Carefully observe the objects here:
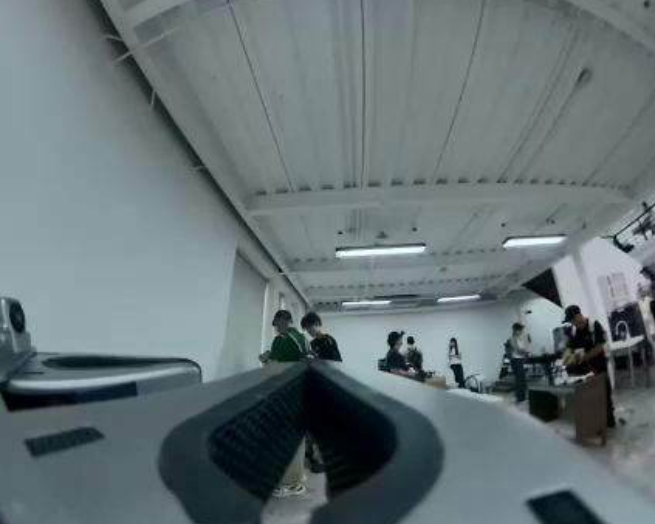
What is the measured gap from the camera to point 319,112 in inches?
60.07

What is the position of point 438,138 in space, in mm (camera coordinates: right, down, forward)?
(956, -1021, 1732)

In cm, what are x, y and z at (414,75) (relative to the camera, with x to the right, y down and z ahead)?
(59.7, -122.2, 124.4)

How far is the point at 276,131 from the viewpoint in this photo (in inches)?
65.16

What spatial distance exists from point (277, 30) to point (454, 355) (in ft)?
20.27

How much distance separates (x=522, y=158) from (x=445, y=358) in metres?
4.57

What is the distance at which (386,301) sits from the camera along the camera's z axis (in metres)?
4.97

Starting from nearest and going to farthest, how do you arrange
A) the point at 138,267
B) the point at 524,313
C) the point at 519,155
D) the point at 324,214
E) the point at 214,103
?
1. the point at 138,267
2. the point at 214,103
3. the point at 519,155
4. the point at 324,214
5. the point at 524,313

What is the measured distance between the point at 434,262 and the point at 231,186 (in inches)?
133.35

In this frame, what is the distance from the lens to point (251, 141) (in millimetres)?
1733

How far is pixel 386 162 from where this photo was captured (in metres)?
1.97

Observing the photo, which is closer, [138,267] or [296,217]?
[138,267]

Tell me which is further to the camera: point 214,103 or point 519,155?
point 519,155

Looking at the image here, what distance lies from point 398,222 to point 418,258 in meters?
1.23

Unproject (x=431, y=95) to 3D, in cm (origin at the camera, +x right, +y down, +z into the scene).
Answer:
(75.9, -116.8, 137.1)

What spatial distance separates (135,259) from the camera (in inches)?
44.11

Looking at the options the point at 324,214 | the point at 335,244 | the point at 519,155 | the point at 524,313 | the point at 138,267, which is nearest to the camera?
the point at 138,267

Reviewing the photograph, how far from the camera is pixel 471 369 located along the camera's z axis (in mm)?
4842

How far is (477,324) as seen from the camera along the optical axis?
5049mm

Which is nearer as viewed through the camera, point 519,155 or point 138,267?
point 138,267

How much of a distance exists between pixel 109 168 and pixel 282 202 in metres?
1.58

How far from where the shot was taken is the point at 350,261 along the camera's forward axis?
12.999 feet

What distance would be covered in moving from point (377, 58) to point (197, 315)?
7.430 feet
